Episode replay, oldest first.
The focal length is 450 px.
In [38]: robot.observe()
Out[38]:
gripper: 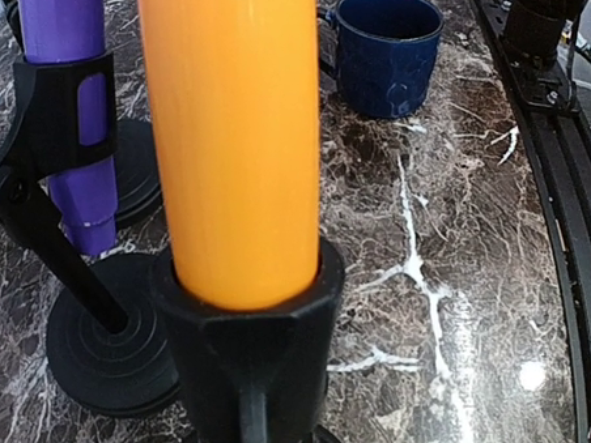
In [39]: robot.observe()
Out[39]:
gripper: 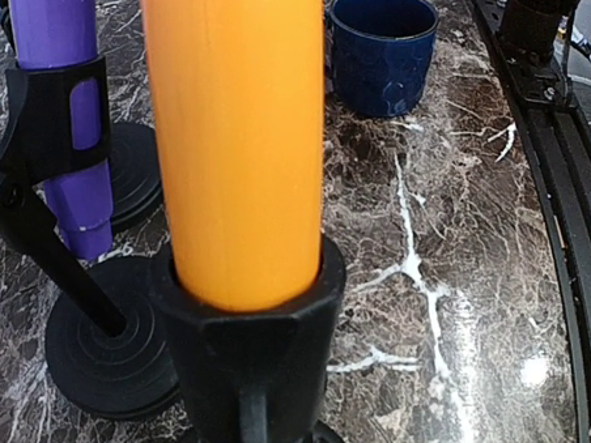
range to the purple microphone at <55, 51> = 13.8 cm
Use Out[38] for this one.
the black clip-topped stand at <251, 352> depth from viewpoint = 8.3 cm
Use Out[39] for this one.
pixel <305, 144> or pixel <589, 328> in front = Pixel <305, 144>
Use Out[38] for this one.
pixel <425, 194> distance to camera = 33.0 cm
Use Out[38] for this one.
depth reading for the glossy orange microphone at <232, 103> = 7.0 cm
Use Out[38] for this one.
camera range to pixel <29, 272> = 29.6 cm
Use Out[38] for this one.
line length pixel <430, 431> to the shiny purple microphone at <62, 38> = 26.7 cm
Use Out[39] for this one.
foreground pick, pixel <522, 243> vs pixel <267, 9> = Pixel <267, 9>
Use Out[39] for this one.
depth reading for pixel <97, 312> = 22.6 cm
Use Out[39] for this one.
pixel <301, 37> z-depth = 6.9 cm
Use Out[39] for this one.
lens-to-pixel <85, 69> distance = 14.8 cm
